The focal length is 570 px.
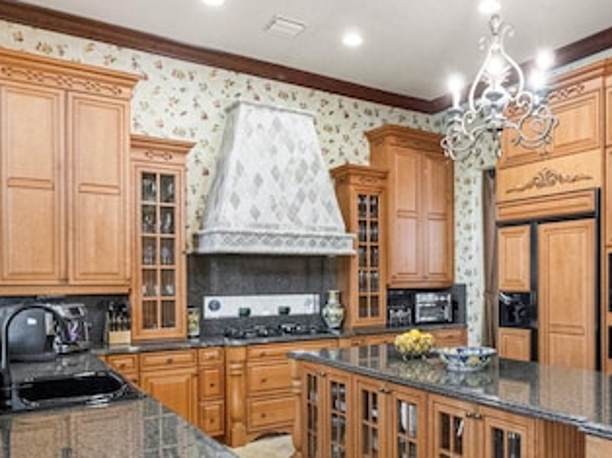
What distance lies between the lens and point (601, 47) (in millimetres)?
4403

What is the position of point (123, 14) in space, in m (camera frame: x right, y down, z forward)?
(-1.26, -1.53, 4.53)

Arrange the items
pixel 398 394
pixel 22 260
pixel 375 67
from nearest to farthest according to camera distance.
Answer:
pixel 398 394 → pixel 22 260 → pixel 375 67

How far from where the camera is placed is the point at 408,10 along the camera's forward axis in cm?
413

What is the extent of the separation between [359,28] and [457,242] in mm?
2621

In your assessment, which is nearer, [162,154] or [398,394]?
[398,394]

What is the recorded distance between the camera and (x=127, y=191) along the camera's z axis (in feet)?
14.8

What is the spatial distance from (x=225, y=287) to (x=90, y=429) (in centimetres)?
325

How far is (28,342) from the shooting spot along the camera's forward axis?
3.81 m

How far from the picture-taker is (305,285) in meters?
5.53

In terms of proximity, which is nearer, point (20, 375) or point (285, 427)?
point (20, 375)

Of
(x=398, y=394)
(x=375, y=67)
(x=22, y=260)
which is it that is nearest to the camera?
(x=398, y=394)

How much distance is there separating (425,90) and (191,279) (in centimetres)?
301

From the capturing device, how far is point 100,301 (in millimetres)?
4669

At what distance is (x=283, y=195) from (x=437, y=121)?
2.28 meters

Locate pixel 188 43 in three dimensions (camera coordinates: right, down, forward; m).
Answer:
(-0.91, -1.50, 5.03)

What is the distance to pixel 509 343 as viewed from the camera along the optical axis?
14.7 ft

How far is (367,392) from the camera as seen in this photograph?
3.01 m

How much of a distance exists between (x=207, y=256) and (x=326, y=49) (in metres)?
2.04

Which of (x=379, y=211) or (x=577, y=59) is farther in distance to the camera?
(x=379, y=211)

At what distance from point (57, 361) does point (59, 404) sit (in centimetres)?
150

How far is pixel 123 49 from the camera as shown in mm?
4929

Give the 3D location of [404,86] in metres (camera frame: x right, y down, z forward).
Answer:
(1.04, -1.43, 5.79)
